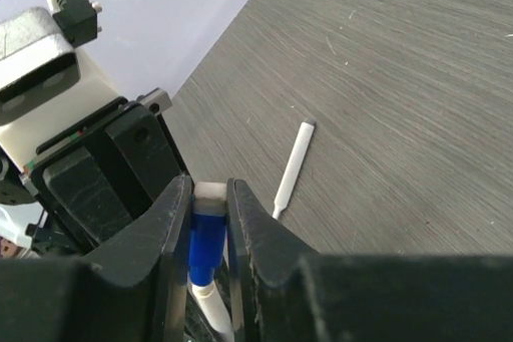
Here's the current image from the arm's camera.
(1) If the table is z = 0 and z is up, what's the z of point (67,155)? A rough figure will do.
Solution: Its height is 235 mm.
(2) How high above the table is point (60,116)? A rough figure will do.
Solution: It's 244 mm up.
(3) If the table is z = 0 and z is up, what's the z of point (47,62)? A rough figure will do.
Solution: It's 265 mm up.
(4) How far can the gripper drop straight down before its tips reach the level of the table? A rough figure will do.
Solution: The tips are 207 mm up.
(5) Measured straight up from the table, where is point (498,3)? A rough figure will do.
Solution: It's 0 mm up.
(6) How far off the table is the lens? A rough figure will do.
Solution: The camera is at 288 mm.
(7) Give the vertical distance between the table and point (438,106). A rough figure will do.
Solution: It's 0 mm up.
